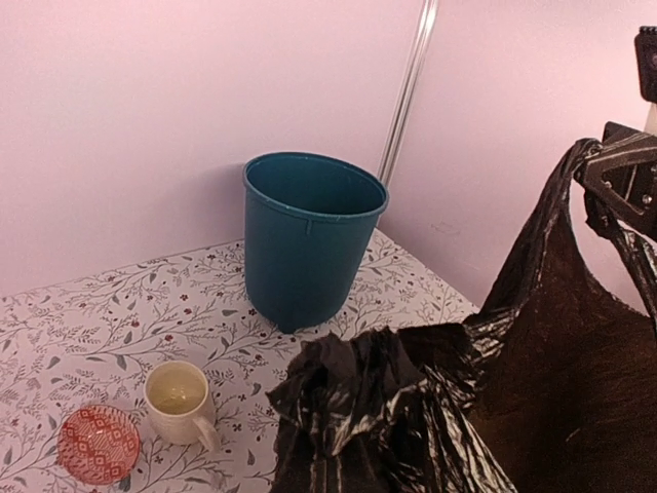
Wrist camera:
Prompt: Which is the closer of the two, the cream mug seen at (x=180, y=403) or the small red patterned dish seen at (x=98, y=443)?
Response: small red patterned dish

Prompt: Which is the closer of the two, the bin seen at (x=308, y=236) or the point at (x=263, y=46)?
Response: bin seen at (x=308, y=236)

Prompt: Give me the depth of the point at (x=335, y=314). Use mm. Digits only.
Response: 665

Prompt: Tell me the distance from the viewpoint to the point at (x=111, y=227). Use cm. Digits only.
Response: 61.7

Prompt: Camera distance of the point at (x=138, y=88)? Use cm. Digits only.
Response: 51.1

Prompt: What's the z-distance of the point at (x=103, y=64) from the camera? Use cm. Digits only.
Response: 44.7

